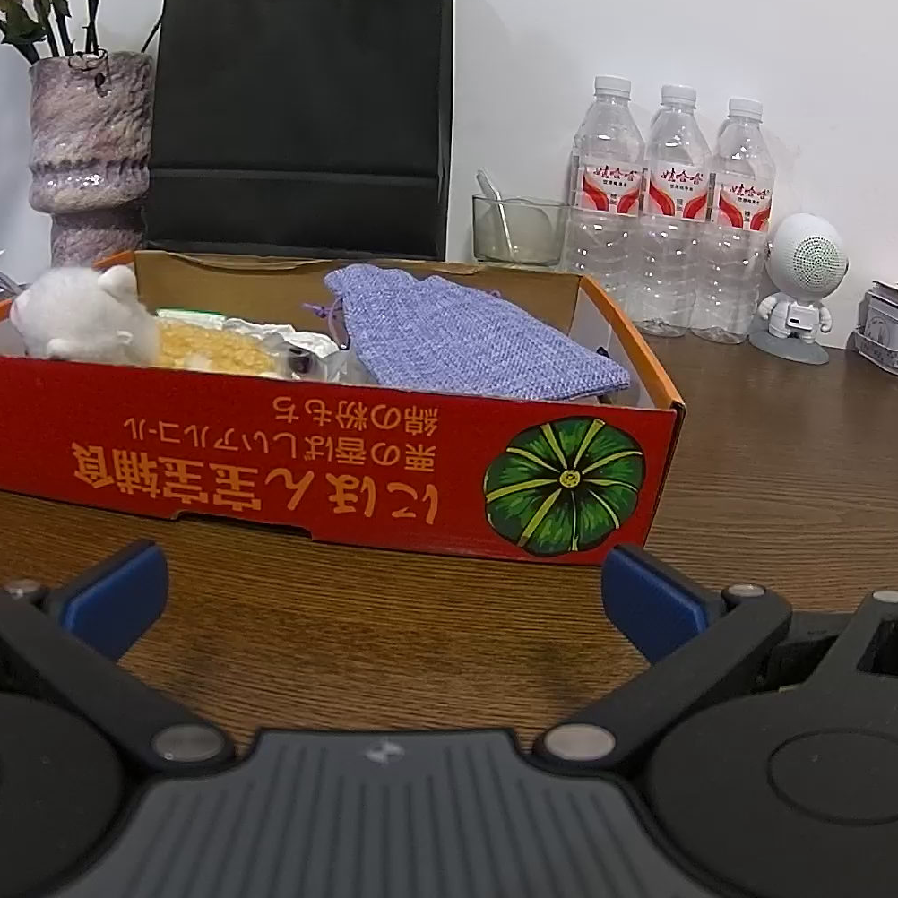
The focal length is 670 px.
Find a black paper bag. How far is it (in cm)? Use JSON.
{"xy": [306, 81], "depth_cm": 49.9}
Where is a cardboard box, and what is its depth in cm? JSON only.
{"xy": [351, 465], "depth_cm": 24.5}
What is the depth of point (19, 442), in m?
0.27
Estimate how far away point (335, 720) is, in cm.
17.9
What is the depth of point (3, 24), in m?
0.49
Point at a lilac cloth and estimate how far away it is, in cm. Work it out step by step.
Pixel: (421, 336)
Opposite edges: (345, 320), (622, 366)
Apparent size = √((622 − 345)² + (366 − 320)²) = 281 px
Real size ≈ 13.1 cm
Distance from the camera = focal length × real size ÷ apparent size = 670 × 13.1 ÷ 281 = 31.2 cm
